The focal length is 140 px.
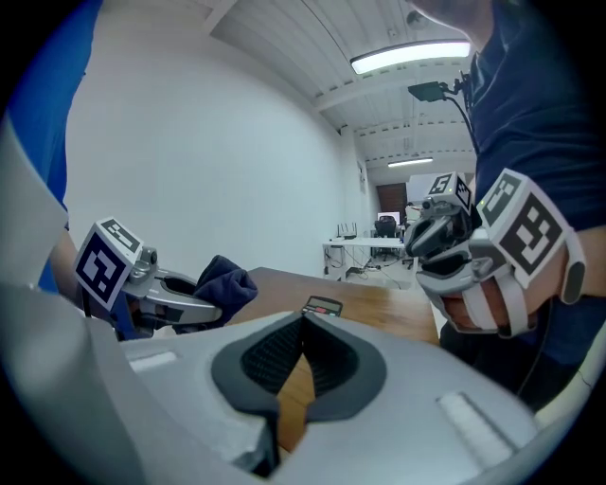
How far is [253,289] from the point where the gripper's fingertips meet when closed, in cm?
10.1

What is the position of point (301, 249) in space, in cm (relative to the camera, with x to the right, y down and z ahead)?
(-3.3, 7.3, 132.8)

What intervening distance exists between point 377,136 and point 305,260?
9.777ft

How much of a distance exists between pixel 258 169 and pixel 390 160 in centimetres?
371.8

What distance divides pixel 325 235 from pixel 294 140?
3.584 feet

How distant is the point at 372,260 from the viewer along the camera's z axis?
2.643 meters

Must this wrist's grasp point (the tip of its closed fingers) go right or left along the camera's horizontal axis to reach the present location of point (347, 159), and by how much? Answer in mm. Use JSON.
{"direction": "right", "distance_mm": 727}

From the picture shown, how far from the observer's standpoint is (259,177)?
96.3cm

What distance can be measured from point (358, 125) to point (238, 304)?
3.133 meters

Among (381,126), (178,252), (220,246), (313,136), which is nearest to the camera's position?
(178,252)

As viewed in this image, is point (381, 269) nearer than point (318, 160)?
No

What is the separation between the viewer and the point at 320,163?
1.673 metres

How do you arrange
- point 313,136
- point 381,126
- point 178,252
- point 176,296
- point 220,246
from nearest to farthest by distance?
1. point 176,296
2. point 178,252
3. point 220,246
4. point 313,136
5. point 381,126

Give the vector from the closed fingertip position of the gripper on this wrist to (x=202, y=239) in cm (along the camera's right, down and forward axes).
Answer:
(-53.1, -6.6, 55.1)

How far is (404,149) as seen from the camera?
2693mm

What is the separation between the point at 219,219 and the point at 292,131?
1182 mm

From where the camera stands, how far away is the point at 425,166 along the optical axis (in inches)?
115.62

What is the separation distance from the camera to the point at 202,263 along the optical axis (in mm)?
652

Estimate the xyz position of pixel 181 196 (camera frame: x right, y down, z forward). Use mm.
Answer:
(-614, -224, 565)

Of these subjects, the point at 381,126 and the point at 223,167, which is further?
the point at 381,126

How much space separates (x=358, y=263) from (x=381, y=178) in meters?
2.836

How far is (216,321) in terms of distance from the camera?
0.161 meters

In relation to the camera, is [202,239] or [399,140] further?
[399,140]

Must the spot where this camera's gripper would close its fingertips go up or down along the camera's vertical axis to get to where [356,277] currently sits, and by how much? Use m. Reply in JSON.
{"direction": "down", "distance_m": 0.476}

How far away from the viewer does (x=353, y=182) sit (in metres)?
2.207

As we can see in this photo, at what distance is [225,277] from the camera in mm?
168

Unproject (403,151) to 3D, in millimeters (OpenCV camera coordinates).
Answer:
(2426, -2231, 2772)
